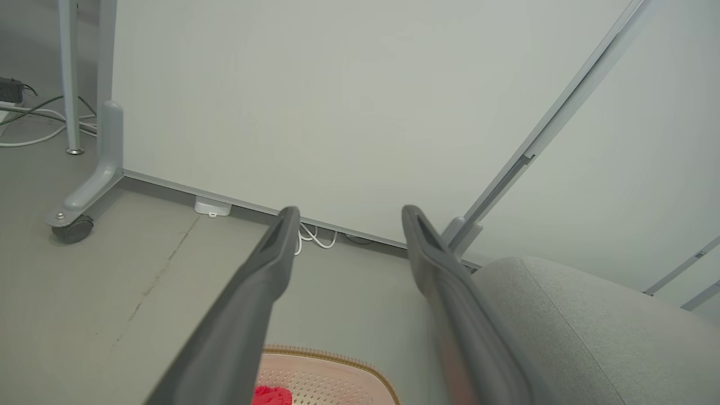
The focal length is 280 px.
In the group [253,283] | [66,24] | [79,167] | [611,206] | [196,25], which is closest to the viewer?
[253,283]

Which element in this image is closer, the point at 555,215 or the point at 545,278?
the point at 545,278

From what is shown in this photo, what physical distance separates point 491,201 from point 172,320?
87.8cm

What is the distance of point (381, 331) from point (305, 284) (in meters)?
0.229

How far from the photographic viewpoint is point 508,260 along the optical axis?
0.626m

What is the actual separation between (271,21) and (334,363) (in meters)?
0.630

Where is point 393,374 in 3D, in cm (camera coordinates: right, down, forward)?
(7.6, 41.3, 61.7)

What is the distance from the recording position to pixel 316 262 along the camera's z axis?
79.5cm

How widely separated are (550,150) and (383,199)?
497mm

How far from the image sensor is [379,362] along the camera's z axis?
626mm

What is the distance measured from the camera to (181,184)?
702 millimetres

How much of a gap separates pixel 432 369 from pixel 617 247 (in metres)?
0.931

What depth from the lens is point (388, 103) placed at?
0.649m

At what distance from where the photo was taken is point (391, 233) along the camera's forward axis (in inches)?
34.87

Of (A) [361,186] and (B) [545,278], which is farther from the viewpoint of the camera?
(A) [361,186]

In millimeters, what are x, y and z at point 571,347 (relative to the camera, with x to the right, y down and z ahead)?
(344, 252, 433)

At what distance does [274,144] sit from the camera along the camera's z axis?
67.3cm

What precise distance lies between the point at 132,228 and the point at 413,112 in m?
0.724

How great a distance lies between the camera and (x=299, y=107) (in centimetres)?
63.0

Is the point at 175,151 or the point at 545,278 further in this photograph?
the point at 175,151

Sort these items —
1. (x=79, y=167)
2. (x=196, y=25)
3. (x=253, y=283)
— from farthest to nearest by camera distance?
(x=79, y=167) > (x=196, y=25) > (x=253, y=283)

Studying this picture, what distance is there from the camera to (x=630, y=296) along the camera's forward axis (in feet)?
2.017

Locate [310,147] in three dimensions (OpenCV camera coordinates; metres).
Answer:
(-0.124, -0.117, 0.687)
